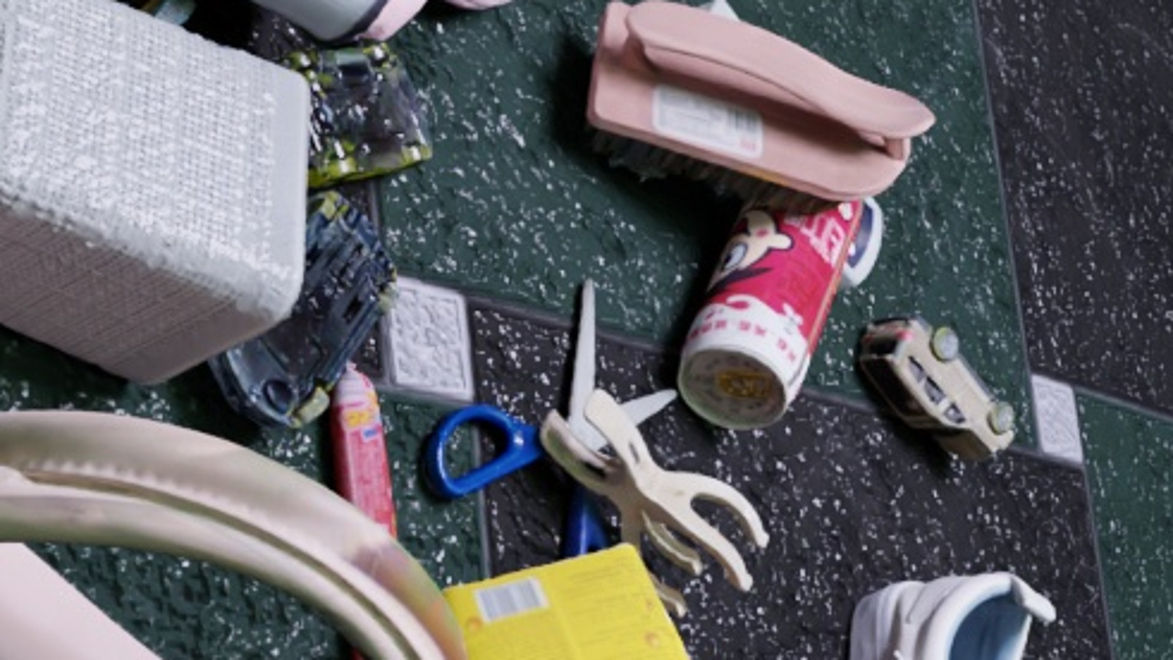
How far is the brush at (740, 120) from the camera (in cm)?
94.1
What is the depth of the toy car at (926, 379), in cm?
107.5
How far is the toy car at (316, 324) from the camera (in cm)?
77.9
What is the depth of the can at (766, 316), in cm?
97.9
